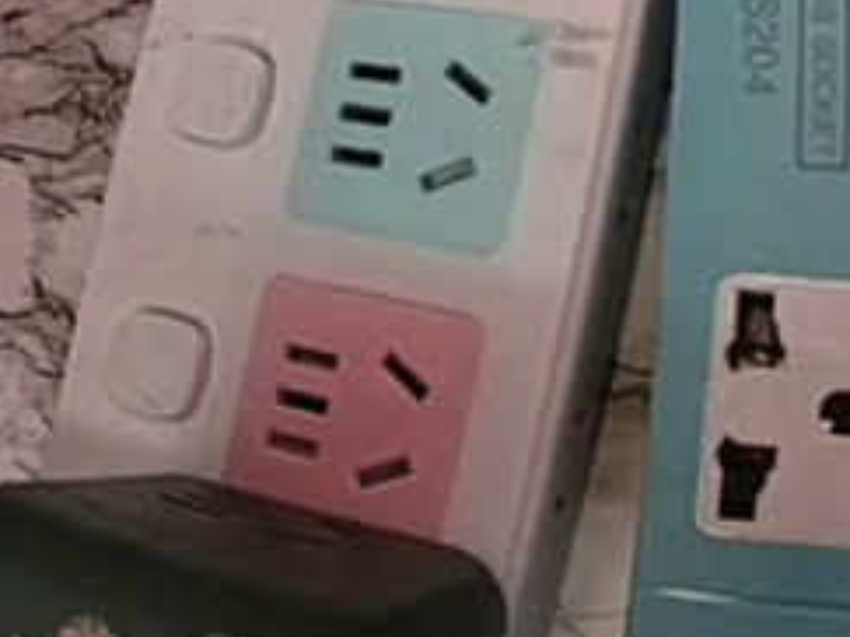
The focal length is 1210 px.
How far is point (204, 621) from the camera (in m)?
0.106
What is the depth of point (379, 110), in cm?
17.2
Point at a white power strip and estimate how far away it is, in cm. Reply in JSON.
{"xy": [372, 204], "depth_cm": 17.1}
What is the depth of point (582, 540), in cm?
18.2
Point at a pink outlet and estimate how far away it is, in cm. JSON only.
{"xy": [358, 379], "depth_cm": 16.7}
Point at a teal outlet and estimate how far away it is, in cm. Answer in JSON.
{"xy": [421, 103], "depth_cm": 17.0}
